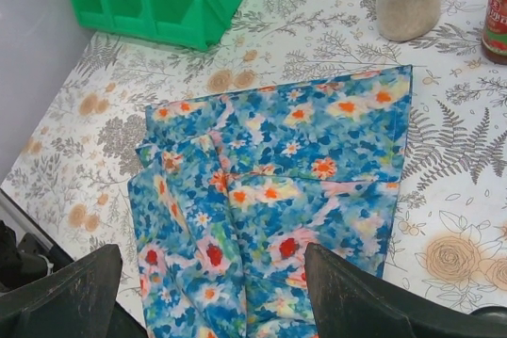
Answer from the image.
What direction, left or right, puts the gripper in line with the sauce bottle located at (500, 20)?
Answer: Right.
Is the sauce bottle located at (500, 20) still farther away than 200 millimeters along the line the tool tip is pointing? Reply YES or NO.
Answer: YES.
